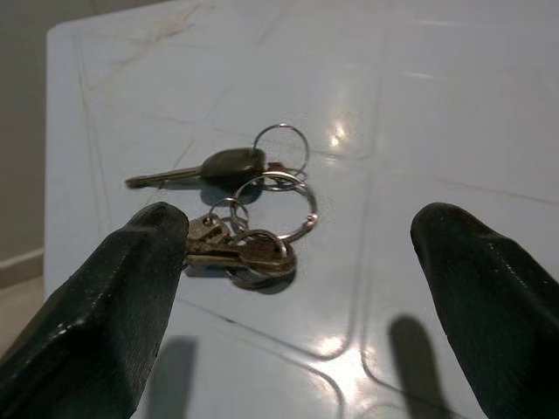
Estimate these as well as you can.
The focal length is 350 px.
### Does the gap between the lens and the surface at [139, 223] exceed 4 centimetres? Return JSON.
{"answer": true}

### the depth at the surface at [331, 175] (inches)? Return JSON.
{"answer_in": 7.0}

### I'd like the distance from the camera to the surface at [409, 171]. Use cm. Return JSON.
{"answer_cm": 17.7}

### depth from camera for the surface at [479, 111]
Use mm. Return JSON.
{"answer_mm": 210}

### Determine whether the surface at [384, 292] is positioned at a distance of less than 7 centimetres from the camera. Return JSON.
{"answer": false}

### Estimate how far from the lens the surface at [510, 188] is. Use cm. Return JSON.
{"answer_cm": 16.4}

